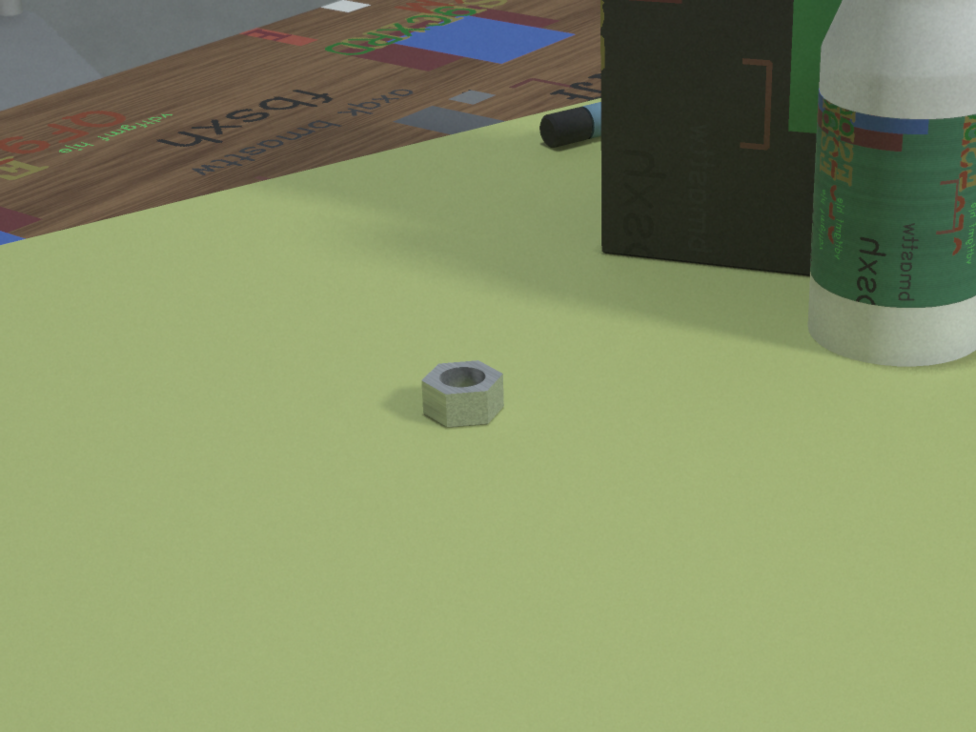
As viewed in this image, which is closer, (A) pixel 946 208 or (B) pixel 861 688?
(B) pixel 861 688

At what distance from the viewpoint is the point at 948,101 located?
405 millimetres

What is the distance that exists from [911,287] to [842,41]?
5.9 cm

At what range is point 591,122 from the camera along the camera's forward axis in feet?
1.912

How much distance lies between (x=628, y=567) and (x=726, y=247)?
153mm

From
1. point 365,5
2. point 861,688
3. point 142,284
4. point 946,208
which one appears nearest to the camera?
point 861,688

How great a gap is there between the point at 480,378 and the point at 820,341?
8.6cm

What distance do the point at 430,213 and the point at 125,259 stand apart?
8.8 cm

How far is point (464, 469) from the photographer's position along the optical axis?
0.394 metres

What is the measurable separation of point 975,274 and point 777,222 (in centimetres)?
6.6

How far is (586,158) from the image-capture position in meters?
0.573

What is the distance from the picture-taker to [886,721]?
1.018 ft

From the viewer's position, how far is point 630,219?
494 millimetres

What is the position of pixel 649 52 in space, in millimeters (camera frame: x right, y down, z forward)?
(41, -80, 473)

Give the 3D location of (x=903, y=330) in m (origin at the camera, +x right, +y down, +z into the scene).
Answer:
(0.097, -0.008, 0.429)

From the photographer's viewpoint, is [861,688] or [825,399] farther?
[825,399]

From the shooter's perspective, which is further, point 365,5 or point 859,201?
point 365,5

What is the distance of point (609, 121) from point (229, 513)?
0.540 ft

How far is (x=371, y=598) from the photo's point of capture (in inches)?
13.77

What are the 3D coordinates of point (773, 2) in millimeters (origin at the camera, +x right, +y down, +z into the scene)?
(71, -90, 456)

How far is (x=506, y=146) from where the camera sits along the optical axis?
586mm

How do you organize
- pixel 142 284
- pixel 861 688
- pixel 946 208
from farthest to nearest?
pixel 142 284 → pixel 946 208 → pixel 861 688

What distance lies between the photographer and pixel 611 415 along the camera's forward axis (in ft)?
1.362
